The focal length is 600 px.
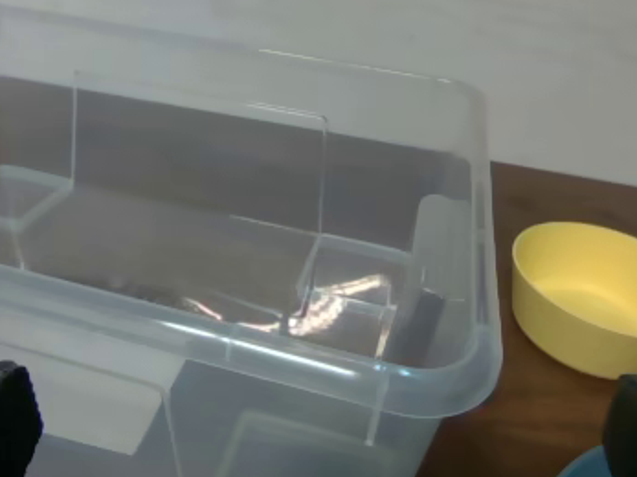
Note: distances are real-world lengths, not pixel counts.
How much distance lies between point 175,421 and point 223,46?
25.0 centimetres

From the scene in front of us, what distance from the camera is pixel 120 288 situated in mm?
369

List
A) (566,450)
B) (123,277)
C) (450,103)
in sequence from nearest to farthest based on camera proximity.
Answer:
(566,450) → (450,103) → (123,277)

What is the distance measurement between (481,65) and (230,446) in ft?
1.414

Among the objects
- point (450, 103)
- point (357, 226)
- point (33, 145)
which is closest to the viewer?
point (450, 103)

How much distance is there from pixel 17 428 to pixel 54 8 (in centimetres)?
60.9

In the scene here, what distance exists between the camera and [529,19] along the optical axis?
496mm

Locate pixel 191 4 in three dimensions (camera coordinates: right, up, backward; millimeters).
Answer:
(-122, 225, -557)

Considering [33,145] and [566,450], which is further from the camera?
[33,145]

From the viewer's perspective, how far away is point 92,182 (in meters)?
0.449

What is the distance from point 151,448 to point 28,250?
22.7 cm

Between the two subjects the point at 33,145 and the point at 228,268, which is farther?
the point at 33,145

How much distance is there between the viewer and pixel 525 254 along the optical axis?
40.5cm

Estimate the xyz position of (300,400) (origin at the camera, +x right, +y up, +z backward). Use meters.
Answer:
(-0.005, -0.047, -0.177)

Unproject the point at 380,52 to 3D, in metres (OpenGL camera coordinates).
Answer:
(0.058, 0.172, -0.539)

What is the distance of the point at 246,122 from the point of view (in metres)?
0.390

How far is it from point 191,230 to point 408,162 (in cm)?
16.0

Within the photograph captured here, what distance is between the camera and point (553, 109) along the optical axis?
532 millimetres

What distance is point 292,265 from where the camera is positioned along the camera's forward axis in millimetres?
402

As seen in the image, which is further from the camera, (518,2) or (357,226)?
(518,2)

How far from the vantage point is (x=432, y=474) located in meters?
0.291

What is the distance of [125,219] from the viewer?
1.405ft

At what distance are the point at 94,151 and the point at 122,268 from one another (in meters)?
0.103
